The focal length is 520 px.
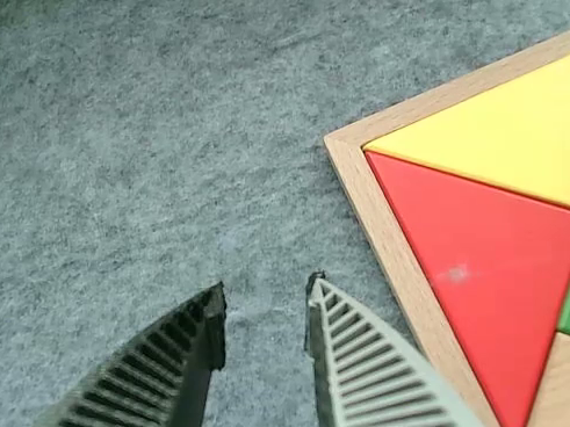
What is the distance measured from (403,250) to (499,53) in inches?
3.35

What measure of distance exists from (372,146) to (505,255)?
0.05 m

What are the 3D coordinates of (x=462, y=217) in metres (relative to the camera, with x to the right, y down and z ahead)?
(0.054, 0.001, 0.164)

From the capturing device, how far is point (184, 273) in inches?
7.28

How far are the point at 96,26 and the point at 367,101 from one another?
0.441ft

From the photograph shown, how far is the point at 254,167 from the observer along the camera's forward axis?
19.6 cm

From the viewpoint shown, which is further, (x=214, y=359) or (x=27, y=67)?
(x=27, y=67)

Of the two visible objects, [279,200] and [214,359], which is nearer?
[214,359]

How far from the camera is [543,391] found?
0.14m

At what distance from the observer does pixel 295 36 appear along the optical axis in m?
0.22

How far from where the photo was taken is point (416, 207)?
16.8 centimetres

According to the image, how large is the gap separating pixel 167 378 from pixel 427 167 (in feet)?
0.37

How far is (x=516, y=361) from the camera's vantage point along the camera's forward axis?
5.75 inches

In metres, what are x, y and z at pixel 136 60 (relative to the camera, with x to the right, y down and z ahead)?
(-0.065, -0.067, 0.229)

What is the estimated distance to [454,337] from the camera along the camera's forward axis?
0.15m

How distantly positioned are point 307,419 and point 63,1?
22.3 cm

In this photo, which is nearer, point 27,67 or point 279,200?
point 279,200

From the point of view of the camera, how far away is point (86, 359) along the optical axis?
0.587 feet

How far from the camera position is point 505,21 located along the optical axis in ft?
0.66

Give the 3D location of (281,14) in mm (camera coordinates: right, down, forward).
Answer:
(-2, -84, 223)

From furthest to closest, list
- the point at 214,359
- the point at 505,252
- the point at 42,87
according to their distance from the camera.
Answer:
the point at 42,87, the point at 505,252, the point at 214,359

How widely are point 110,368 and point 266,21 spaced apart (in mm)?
172

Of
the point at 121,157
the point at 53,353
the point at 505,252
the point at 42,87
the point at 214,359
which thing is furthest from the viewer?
the point at 42,87
